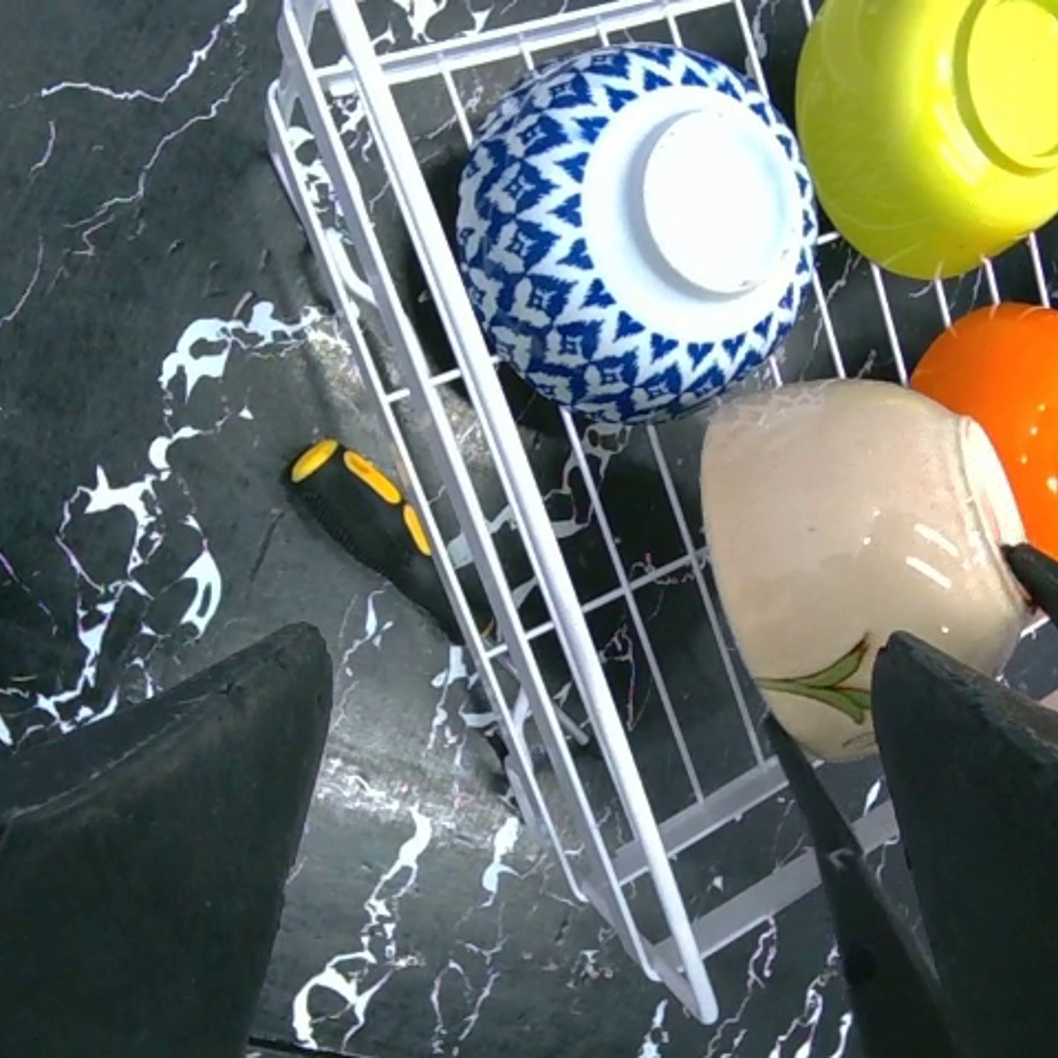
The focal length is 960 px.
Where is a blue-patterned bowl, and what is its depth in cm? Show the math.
Pixel: (633, 221)
Endpoints: (554, 63), (717, 391)
Size in pixels = sqrt((717 - 554)^2 + (391 - 63)^2) = 366 px
Physical size: about 10.1 cm
Distance from the camera = focal length * physical size / size in pixels = 960 * 10.1 / 366 = 26.5 cm
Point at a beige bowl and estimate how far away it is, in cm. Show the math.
Pixel: (860, 512)
Endpoints: (724, 602), (1015, 506)
Size in pixels = sqrt((1015 - 724)^2 + (602 - 506)^2) = 306 px
Physical size: about 8.3 cm
Distance from the camera = focal length * physical size / size in pixels = 960 * 8.3 / 306 = 26.0 cm
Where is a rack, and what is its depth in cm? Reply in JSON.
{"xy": [316, 111], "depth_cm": 20.6}
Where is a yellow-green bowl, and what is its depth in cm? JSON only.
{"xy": [951, 87], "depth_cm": 29.2}
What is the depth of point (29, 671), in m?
0.29
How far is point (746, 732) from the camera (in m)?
0.39
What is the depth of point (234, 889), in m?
0.11
